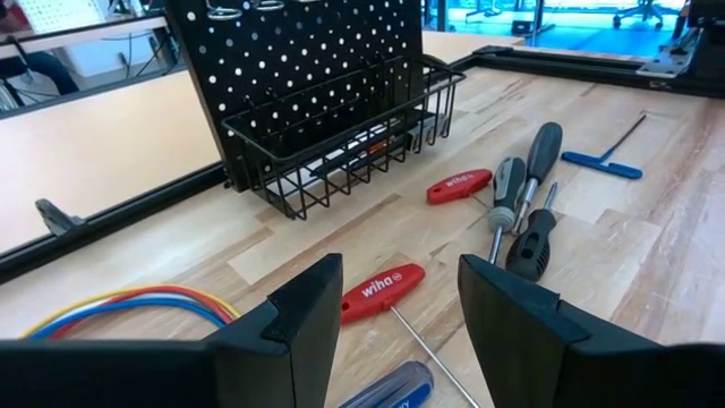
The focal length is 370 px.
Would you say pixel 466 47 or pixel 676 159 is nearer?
pixel 676 159

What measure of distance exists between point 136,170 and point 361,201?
34.7cm

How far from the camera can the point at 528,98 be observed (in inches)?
22.79

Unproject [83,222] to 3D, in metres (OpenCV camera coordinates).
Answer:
(-0.288, 0.015, 0.369)

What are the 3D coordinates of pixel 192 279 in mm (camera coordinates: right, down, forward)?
(-152, 63, 318)

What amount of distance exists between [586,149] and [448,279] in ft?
0.89

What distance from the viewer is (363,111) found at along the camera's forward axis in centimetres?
46.7

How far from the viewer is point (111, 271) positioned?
1.102 feet

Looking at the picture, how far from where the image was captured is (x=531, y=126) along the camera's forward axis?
49.3 centimetres

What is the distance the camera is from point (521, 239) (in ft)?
0.93

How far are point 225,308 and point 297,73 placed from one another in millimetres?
244

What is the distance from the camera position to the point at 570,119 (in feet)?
1.64

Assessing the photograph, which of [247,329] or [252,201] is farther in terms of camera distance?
[252,201]

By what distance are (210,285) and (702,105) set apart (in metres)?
0.65

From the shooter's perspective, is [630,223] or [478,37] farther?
[478,37]

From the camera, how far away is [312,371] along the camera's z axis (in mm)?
73

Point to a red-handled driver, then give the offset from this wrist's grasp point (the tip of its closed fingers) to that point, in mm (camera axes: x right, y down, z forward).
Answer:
(380, 291), offset (0, 42, 157)

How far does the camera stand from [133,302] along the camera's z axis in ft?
0.96
